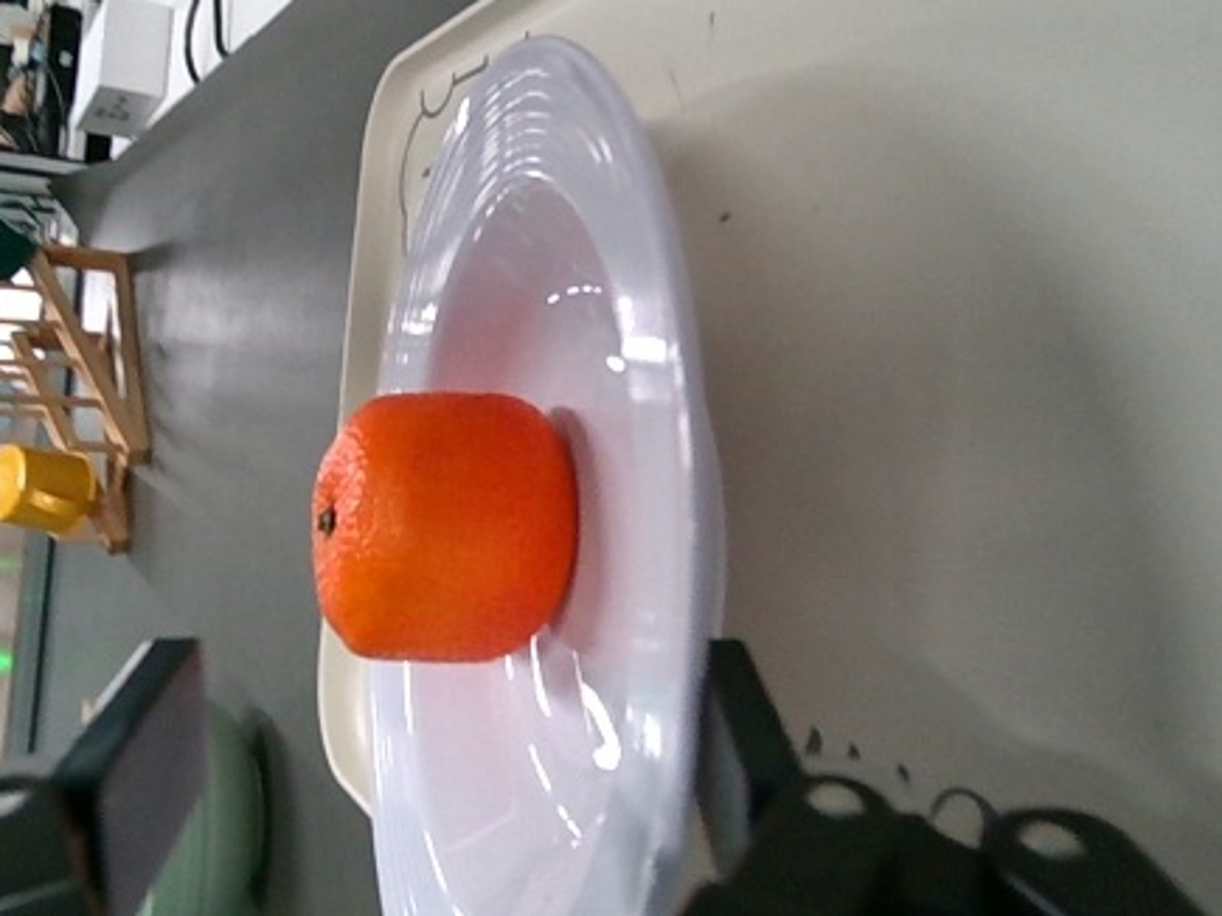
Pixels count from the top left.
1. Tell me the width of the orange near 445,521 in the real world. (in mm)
roughly 61 millimetres
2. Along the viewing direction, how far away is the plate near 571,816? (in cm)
roughly 23.0 centimetres
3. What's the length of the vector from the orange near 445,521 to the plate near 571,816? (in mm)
roughly 68 millimetres
